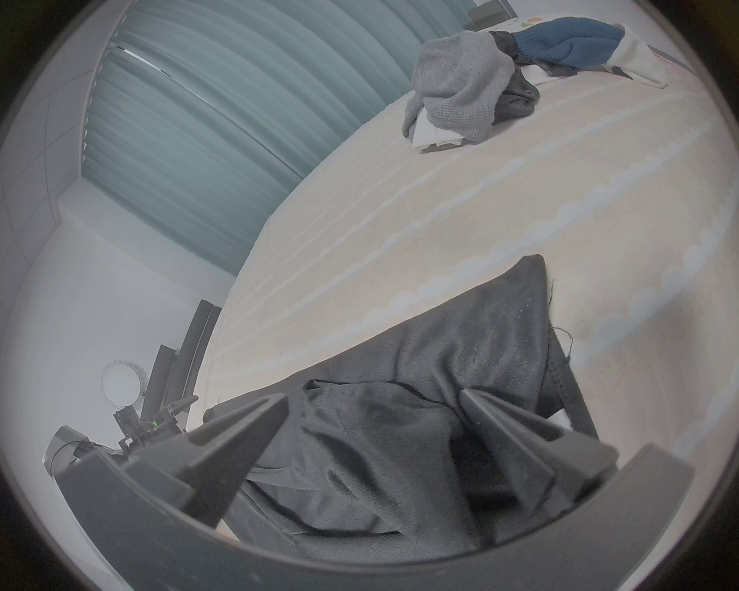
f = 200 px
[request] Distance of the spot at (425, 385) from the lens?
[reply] 10.4 centimeters
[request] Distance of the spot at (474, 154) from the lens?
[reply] 17.9 centimeters
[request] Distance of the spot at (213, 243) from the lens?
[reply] 178.2 centimeters
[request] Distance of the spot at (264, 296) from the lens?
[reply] 42.0 centimeters
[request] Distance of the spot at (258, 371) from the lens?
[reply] 27.7 centimeters
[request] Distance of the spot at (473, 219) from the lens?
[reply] 14.6 centimeters
